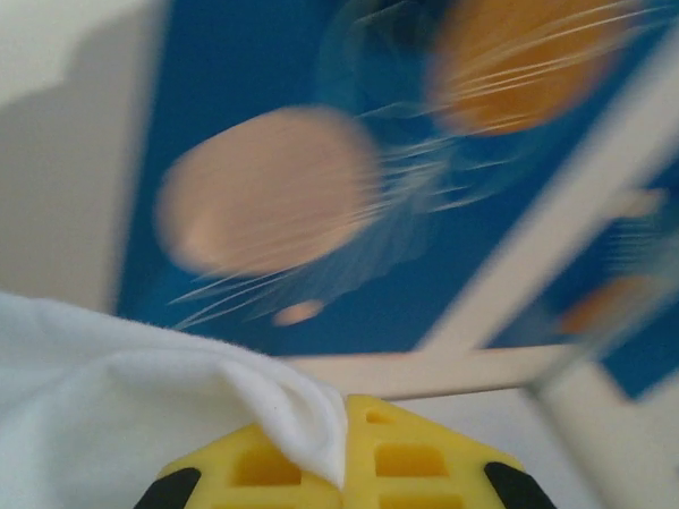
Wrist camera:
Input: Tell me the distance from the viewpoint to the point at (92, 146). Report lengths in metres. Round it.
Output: The point at (92, 146) sits about 0.29 m away.
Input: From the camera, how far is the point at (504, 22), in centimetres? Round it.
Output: Estimated at 32 cm.
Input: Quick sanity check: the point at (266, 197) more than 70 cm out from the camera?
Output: no
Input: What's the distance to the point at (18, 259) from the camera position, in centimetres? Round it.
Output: The depth is 33 cm.
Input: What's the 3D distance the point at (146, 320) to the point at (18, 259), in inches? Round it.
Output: roughly 5 in
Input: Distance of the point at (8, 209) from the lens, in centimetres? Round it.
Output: 30 cm, roughly.
